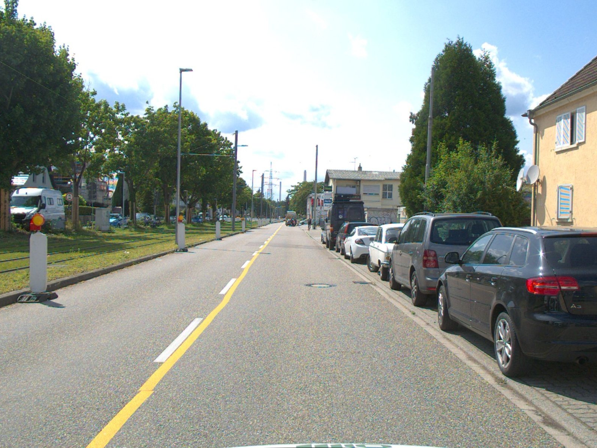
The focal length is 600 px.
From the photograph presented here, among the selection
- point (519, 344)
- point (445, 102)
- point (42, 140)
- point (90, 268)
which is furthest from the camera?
point (445, 102)

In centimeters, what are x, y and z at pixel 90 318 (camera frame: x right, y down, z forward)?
(-322, 139, 942)

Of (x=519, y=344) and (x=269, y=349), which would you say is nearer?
(x=519, y=344)

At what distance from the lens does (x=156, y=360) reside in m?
6.63

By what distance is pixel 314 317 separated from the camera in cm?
970

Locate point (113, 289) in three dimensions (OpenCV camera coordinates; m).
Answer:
(-3.97, 1.34, 13.01)

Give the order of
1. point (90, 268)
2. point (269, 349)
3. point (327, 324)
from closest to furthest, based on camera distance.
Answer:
point (269, 349) → point (327, 324) → point (90, 268)

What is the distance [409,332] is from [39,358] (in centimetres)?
473

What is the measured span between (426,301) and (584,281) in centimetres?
573

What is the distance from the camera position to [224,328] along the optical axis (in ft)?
28.6

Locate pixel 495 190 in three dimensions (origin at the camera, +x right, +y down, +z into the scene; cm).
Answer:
(1003, -164, 3046)

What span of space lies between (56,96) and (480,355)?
28968 mm

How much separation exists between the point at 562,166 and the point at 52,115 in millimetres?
24680

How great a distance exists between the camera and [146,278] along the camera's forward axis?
15354mm

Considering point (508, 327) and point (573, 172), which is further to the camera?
point (573, 172)

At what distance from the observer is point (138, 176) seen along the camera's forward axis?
55.5 m

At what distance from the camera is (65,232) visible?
37.2 meters

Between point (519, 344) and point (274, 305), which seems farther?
point (274, 305)

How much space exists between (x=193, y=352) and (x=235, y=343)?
1.93 ft

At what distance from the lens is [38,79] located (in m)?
29.8

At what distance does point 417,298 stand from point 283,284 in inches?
166

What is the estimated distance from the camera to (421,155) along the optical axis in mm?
40345

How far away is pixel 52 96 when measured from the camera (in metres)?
30.8
